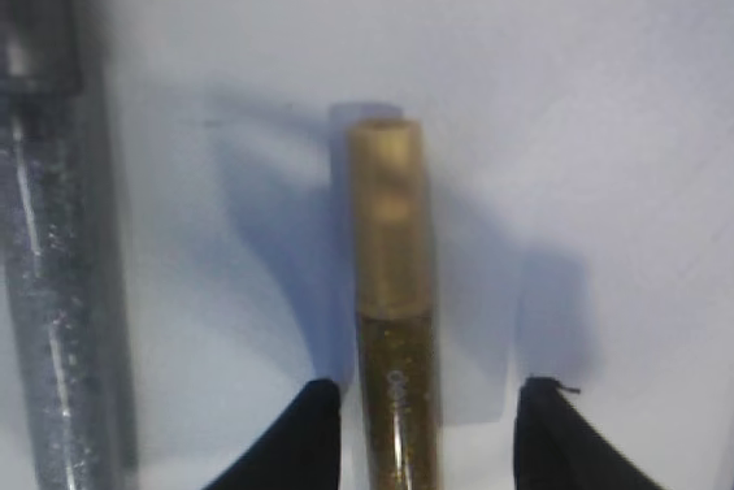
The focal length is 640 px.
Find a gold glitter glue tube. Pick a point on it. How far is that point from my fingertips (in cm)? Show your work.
Where the fingertips would meet: at (428, 424), depth: about 12.0 cm
Gold glitter glue tube: at (392, 355), depth: about 11.0 cm
Ahead = object depth - fingertip depth = 11.0 - 12.0 = -1.0 cm
Right of the fingertips: about -0.6 cm
Down from the fingertips: about -1.5 cm
Straight-line distance = sqrt(ahead^2 + right^2 + down^2) = sqrt((-1.0)^2 + (-0.6)^2 + (-1.5)^2) = 1.9 cm
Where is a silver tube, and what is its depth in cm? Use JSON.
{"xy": [60, 330], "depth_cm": 10.6}
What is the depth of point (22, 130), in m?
0.09
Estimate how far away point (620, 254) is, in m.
0.12
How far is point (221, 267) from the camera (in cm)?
11.4
